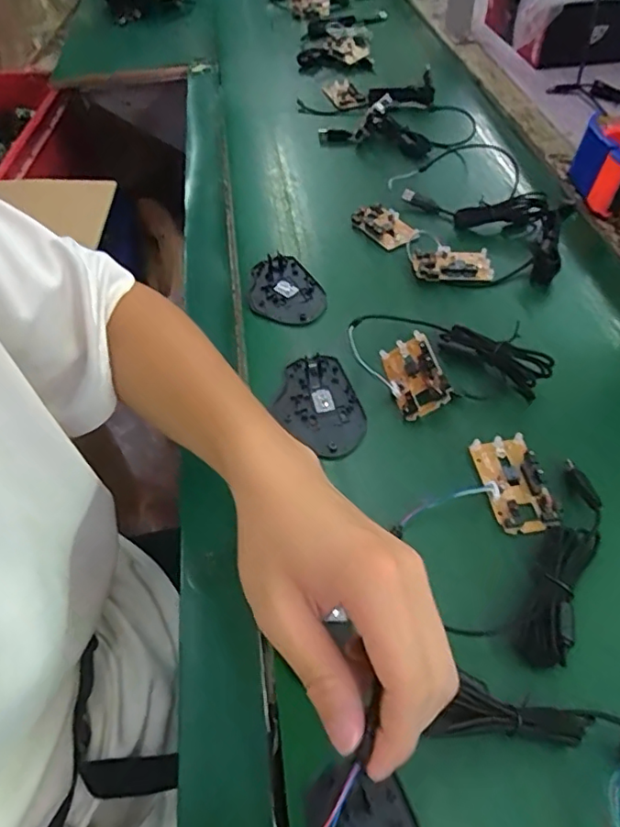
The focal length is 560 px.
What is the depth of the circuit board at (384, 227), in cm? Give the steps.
Edges: (359, 208), (408, 243)
True size ≈ 6.9 cm
Size in pixels = √((408 - 359)² + (243 - 208)²) = 60 px
Depth = focal length · true size / size in pixels = 560 · 6.9 / 60 = 64.4 cm
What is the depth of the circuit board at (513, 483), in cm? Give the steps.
Edges: (495, 436), (535, 534)
True size ≈ 7.9 cm
Size in pixels = √((535 - 495)² + (534 - 436)²) = 106 px
Depth = focal length · true size / size in pixels = 560 · 7.9 / 106 = 41.7 cm
